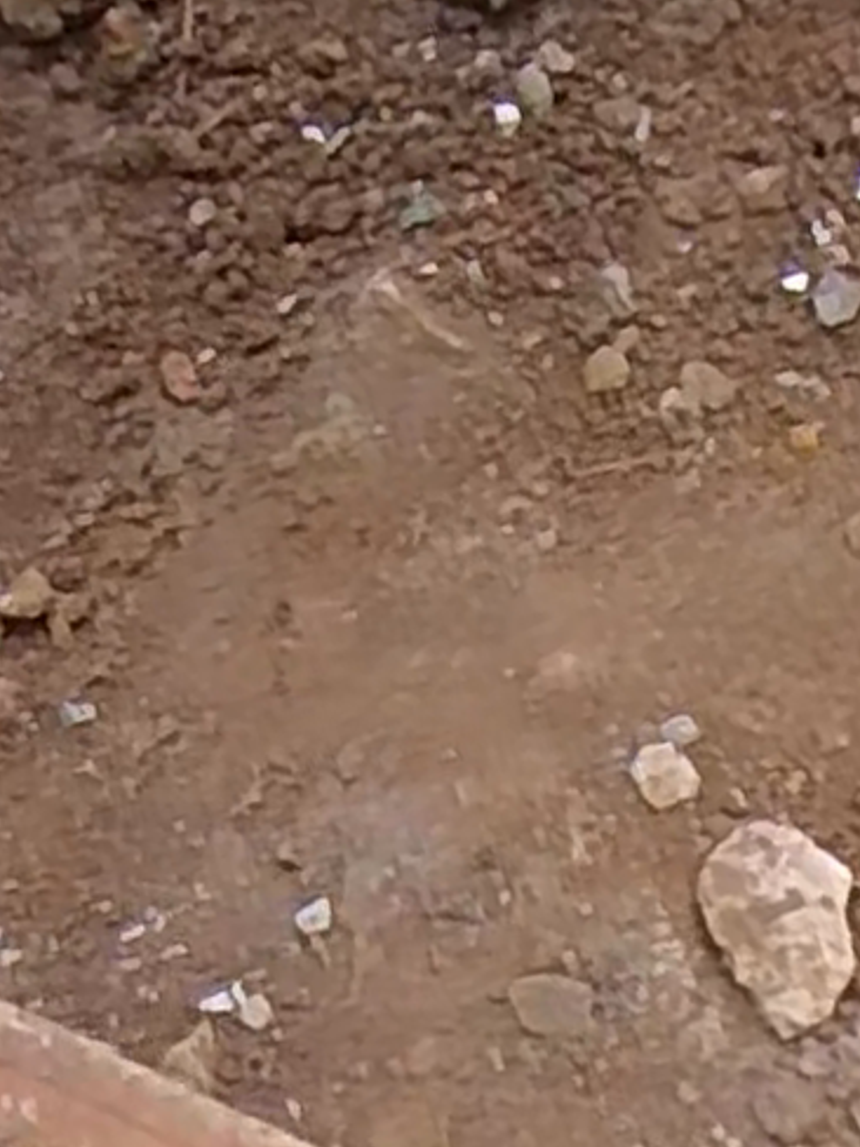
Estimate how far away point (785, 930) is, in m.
0.645
